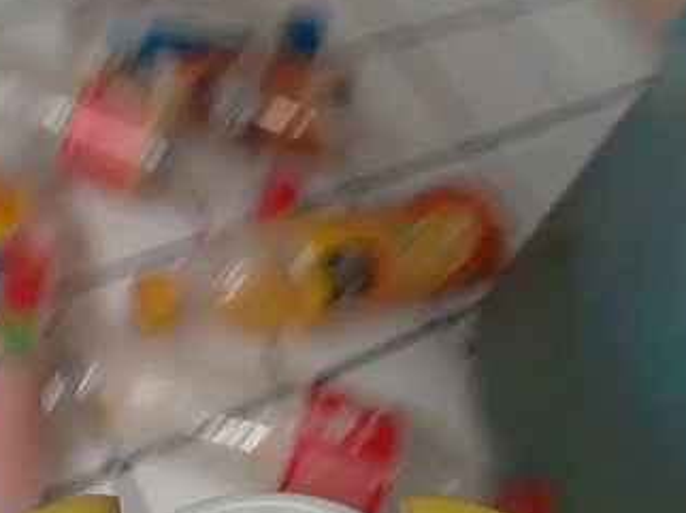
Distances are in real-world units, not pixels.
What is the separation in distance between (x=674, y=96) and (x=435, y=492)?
0.775ft

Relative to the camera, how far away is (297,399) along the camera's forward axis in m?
0.39

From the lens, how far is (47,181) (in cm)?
44.3

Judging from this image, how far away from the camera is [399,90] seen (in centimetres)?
58.1

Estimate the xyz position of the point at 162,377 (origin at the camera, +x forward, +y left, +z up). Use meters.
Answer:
(0.427, 0.093, -0.062)

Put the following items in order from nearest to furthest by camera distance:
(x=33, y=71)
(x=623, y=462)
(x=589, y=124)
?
(x=623, y=462) → (x=33, y=71) → (x=589, y=124)

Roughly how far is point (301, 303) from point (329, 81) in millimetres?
137

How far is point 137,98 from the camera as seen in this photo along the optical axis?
437 millimetres

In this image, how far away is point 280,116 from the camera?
18.63 inches

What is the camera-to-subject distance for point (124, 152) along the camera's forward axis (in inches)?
16.88

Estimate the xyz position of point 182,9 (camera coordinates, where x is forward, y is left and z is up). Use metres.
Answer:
(0.528, 0.103, 0.158)

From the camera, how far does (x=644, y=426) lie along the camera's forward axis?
1.055 feet

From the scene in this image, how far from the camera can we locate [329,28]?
1.945 ft

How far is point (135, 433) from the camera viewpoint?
0.41m

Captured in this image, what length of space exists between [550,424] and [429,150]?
0.23 m

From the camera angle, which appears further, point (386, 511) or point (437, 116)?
point (437, 116)

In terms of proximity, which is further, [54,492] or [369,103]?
[369,103]

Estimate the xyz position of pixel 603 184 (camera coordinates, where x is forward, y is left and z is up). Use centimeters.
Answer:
(35.2, -10.4, 2.9)

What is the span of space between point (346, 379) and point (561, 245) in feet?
0.46

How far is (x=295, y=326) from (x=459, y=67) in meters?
0.27

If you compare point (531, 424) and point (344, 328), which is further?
point (344, 328)

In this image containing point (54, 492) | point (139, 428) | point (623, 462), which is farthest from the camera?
point (139, 428)

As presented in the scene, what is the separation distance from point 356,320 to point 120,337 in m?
0.13
